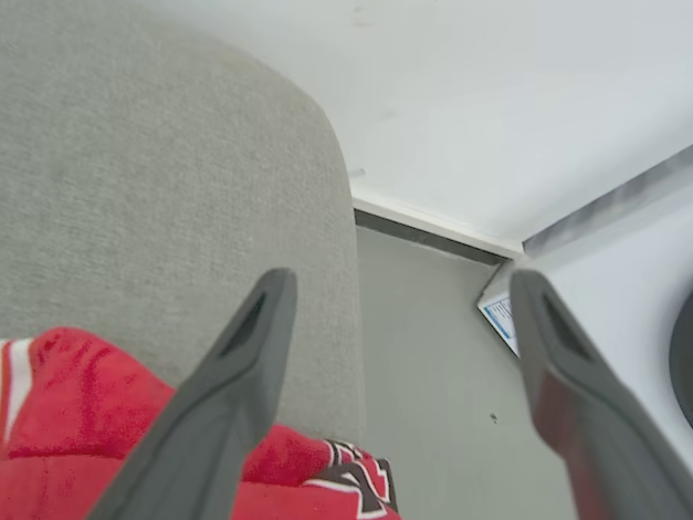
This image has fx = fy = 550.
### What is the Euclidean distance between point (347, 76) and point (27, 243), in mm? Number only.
468

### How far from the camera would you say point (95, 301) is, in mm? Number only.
236

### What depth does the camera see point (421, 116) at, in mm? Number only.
661

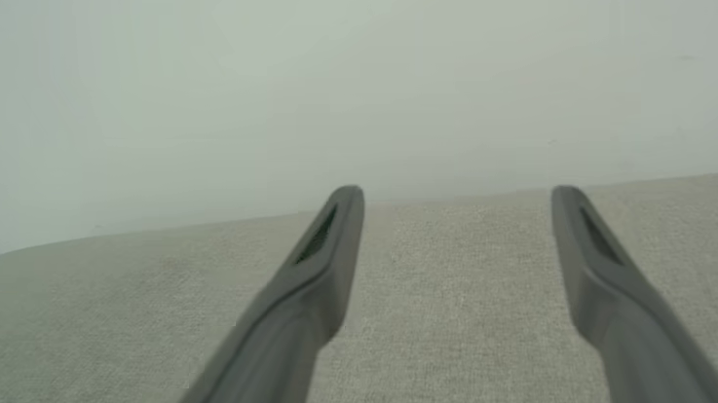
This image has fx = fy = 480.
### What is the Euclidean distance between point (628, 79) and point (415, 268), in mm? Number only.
383

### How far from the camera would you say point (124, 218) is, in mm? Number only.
886

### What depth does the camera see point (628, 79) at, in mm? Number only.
537

